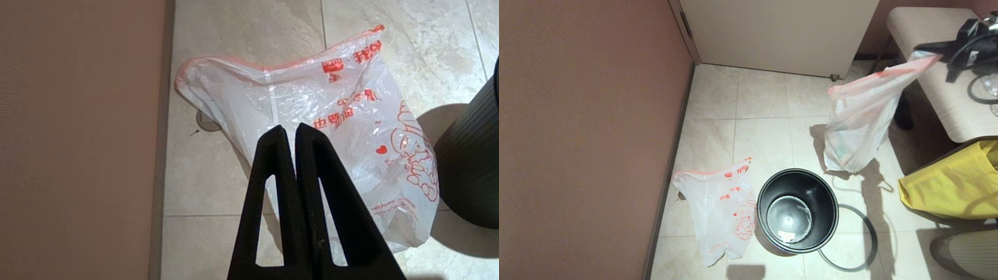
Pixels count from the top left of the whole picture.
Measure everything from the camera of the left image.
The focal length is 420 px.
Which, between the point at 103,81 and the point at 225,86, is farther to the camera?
the point at 225,86

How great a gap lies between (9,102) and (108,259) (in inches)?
8.50

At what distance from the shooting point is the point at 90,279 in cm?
39.2

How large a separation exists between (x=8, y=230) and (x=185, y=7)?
703 millimetres

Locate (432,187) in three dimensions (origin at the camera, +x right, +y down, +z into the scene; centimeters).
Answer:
(24.1, 6.2, 55.1)

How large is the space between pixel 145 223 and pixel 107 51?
9.41 inches

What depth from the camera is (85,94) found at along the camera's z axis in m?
0.40

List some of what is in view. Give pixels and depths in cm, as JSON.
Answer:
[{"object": "new bag", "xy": [344, 126], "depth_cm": 67.6}]

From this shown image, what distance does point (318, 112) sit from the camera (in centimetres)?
74.5

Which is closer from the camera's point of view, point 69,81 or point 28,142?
point 28,142

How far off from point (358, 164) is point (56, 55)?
0.44 m

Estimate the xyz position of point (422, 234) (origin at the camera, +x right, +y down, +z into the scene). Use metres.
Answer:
(0.220, 0.120, 0.531)

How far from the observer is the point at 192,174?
2.352 feet

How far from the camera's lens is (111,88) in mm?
470

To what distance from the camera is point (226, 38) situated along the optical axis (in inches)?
33.75

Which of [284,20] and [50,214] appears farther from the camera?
[284,20]

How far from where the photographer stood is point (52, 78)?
33.5cm

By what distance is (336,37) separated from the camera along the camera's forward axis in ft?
2.85
